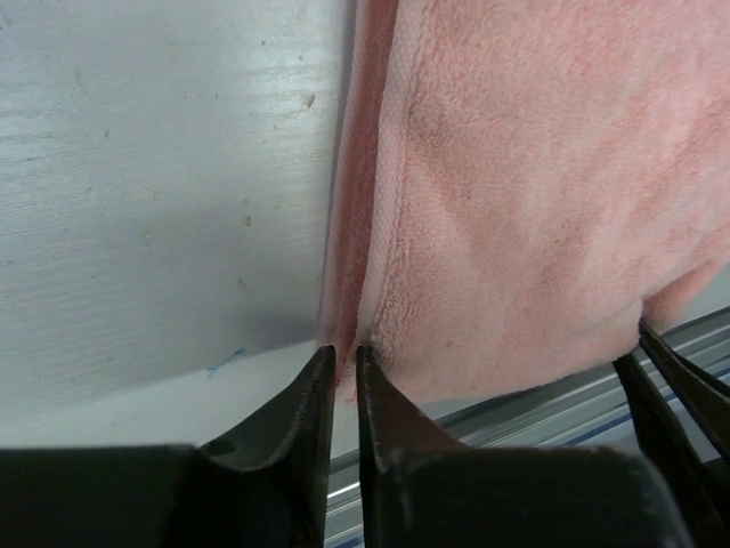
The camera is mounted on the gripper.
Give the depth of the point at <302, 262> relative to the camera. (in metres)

0.14

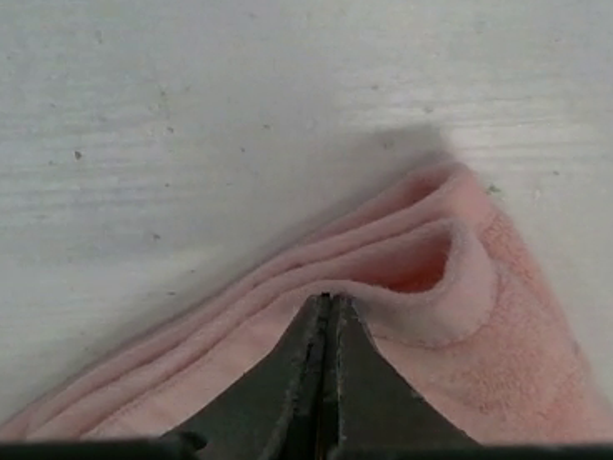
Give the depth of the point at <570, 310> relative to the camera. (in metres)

0.19

